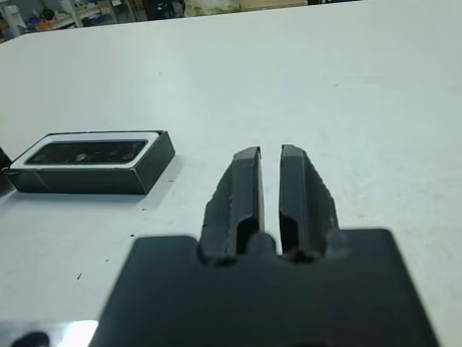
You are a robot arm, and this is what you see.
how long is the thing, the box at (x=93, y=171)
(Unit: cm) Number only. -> 11.5
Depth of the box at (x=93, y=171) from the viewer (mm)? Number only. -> 203
